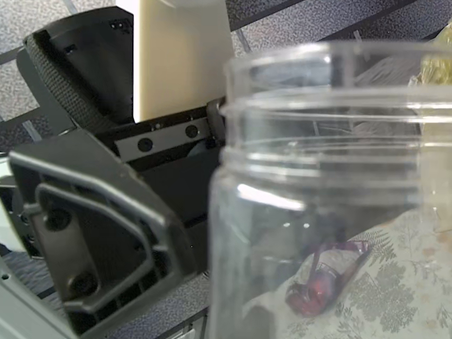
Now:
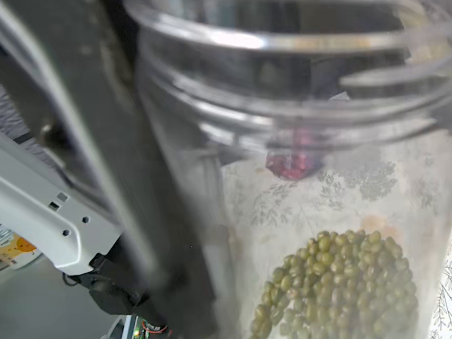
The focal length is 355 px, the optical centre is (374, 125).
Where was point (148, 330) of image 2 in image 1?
out of view
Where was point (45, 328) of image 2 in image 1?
out of view
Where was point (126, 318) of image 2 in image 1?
out of view
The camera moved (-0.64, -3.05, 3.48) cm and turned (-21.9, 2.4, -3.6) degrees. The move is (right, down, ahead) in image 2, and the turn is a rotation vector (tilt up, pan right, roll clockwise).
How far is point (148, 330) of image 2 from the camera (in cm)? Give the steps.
Same point in image 1: out of view, so can't triangulate
Depth by eye ≈ 44.5 cm
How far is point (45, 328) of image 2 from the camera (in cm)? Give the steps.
Same point in image 1: out of view, so can't triangulate
Depth by eye ≈ 53.6 cm
